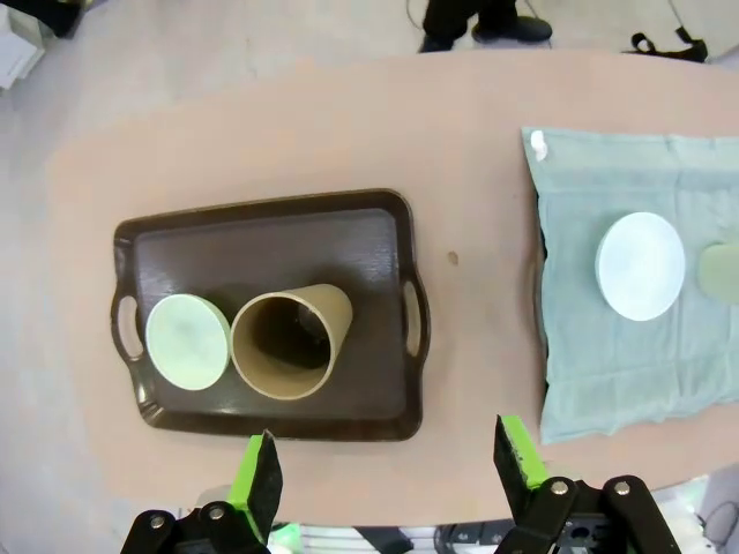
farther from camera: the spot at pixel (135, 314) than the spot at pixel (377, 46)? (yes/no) no
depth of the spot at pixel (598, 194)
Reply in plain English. I'd say 41 cm.
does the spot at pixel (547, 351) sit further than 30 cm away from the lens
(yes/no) yes
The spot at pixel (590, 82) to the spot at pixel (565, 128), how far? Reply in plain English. They're about 8 cm apart.
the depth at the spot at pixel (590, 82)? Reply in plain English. Roughly 42 cm.
